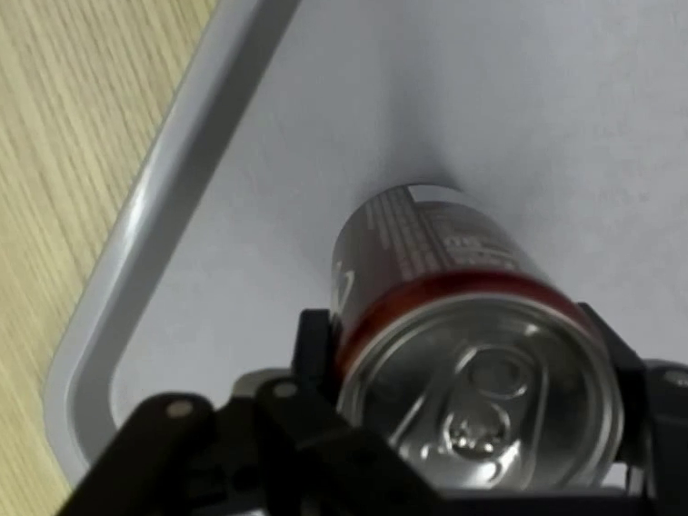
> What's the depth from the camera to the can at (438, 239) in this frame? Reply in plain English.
Roughly 16.0 centimetres.
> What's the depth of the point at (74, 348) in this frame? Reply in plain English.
Roughly 23.4 centimetres.
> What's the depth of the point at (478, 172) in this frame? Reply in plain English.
Roughly 22.8 centimetres.
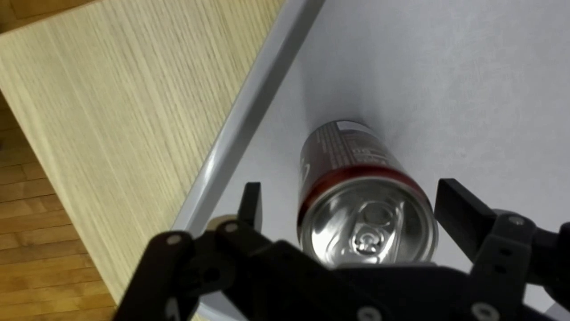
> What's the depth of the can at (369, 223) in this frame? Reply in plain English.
Roughly 12.7 centimetres.
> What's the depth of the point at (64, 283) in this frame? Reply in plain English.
Roughly 120.0 centimetres.
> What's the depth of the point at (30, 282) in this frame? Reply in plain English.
Roughly 120.8 centimetres.
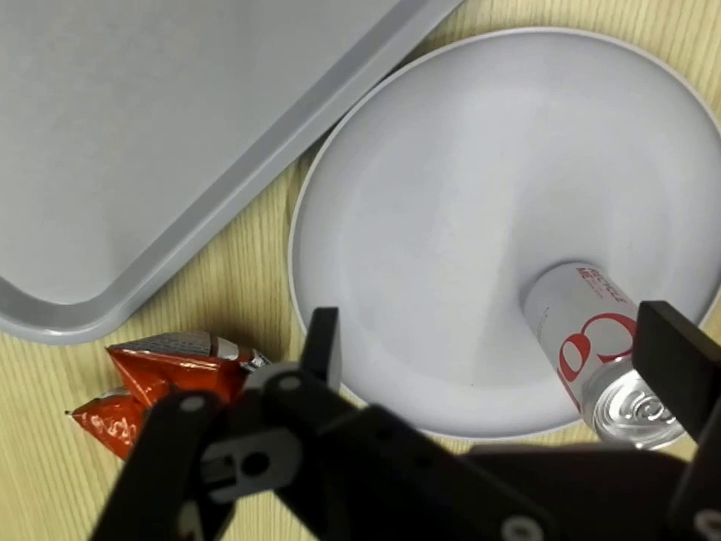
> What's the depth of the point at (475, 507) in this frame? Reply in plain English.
Roughly 7.2 centimetres.
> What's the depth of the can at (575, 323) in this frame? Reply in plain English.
Roughly 28.2 centimetres.
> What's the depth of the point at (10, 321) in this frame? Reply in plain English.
Roughly 33.2 centimetres.
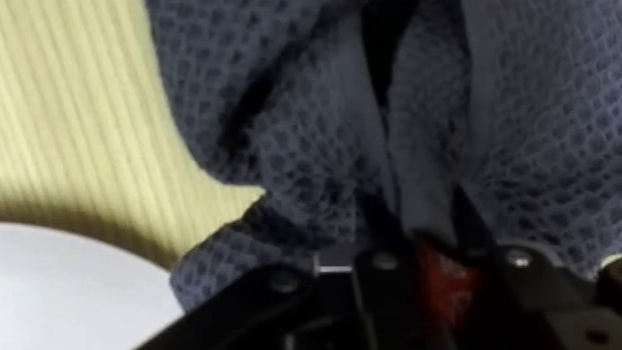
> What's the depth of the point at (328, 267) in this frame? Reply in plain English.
Roughly 13.1 centimetres.
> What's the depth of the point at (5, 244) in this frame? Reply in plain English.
Roughly 29.5 centimetres.
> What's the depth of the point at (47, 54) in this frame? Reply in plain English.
Roughly 27.3 centimetres.
